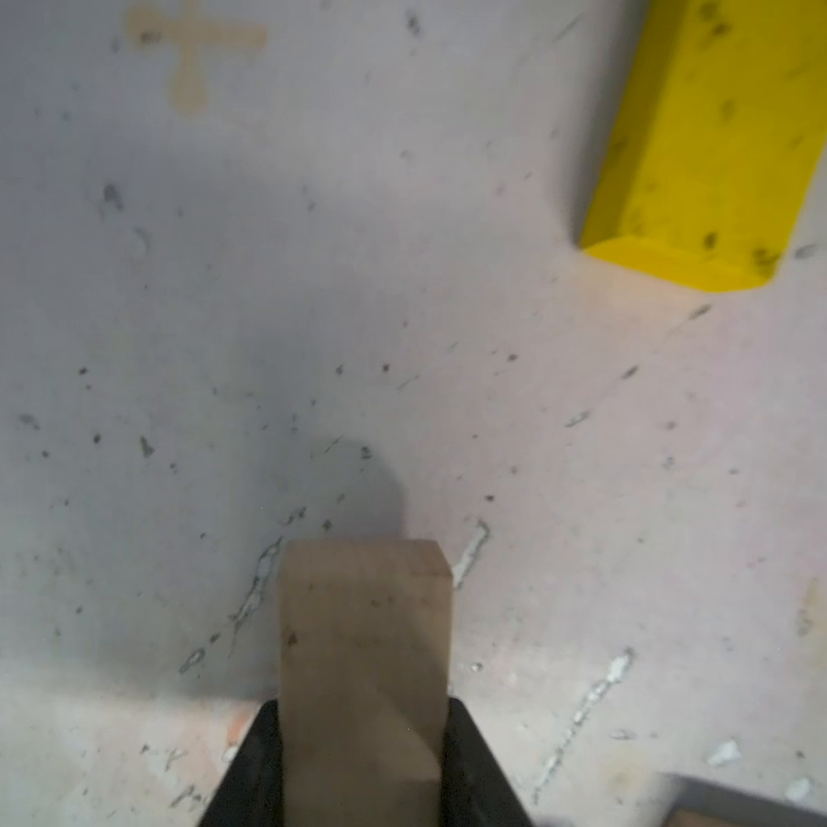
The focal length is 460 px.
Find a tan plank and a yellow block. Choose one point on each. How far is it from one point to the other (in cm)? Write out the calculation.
Tan plank: at (360, 679), depth ≈ 7.6 cm
Yellow block: at (741, 67), depth ≈ 7.2 cm
Offset in the image plane ≈ 10.9 cm
Depth offset = 7.6 − 7.2 = 0.4 cm
Straight-line distance = √(offset in the image plane² + depth offset²) = √(10.9² + 0.4²) = 10.9 cm
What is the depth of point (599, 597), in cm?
10.0
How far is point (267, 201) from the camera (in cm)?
8.3
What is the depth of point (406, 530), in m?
0.096
